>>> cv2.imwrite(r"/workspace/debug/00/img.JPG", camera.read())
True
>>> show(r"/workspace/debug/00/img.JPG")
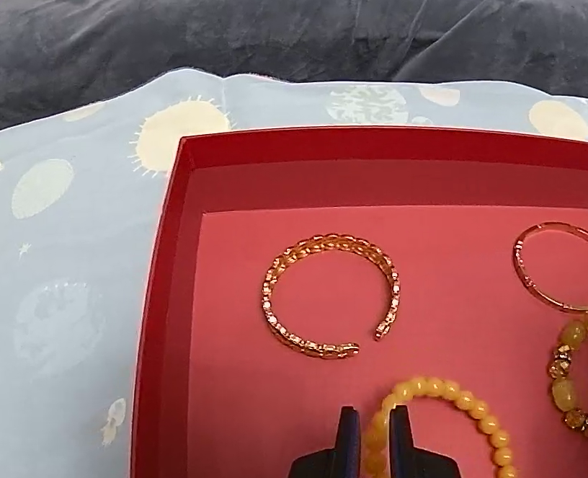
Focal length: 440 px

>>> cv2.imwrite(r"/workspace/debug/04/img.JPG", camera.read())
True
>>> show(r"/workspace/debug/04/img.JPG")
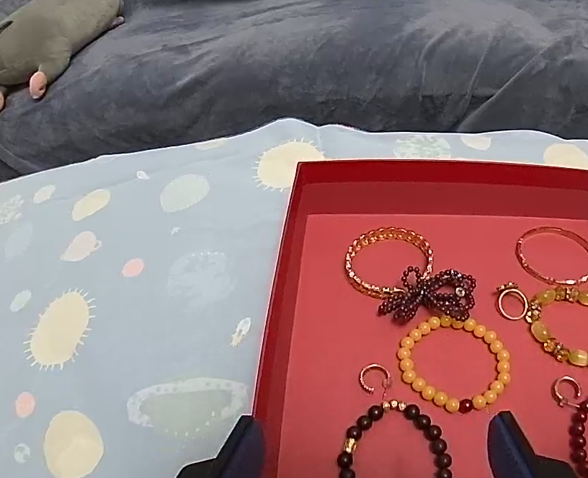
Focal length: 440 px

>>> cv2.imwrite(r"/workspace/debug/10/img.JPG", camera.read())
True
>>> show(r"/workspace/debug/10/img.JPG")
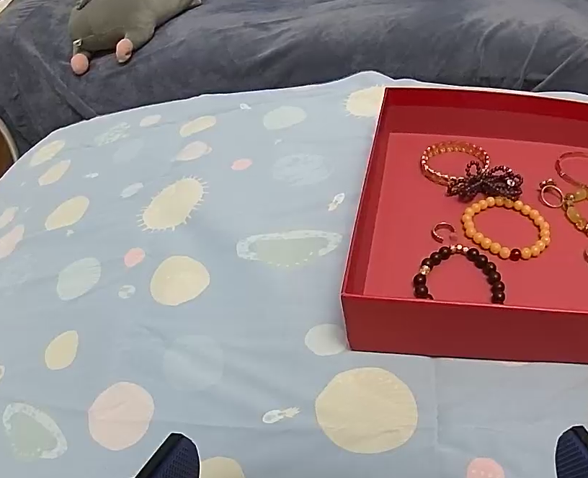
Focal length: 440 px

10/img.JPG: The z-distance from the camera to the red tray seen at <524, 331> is 19.7 cm.
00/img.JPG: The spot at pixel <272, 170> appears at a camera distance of 20.1 cm.
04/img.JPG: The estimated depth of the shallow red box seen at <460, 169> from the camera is 28.8 cm.
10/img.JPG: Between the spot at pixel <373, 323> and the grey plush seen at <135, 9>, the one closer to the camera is the spot at pixel <373, 323>.
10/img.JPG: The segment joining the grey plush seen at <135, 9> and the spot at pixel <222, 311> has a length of 97.5 cm.
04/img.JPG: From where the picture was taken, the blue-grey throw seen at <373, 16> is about 79.5 cm away.
